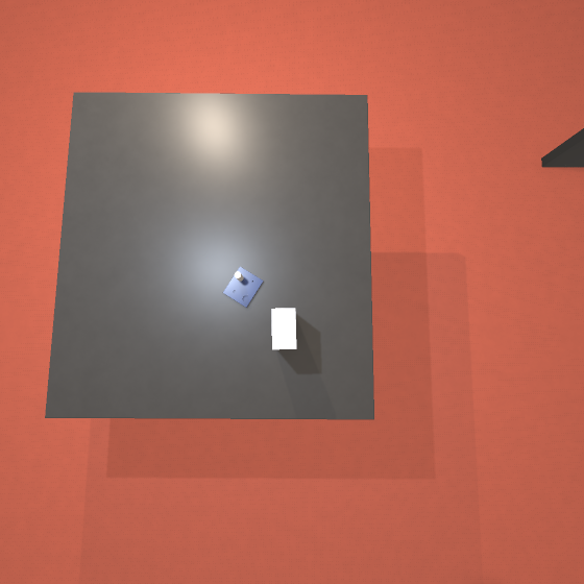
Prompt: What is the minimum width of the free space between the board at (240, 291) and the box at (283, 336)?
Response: 0.084 m

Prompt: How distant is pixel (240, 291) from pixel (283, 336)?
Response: 0.264 m

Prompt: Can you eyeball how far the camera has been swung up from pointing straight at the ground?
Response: 7°

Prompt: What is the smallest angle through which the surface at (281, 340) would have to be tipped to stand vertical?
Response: 90°

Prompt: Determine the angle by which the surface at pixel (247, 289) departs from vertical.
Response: 90°

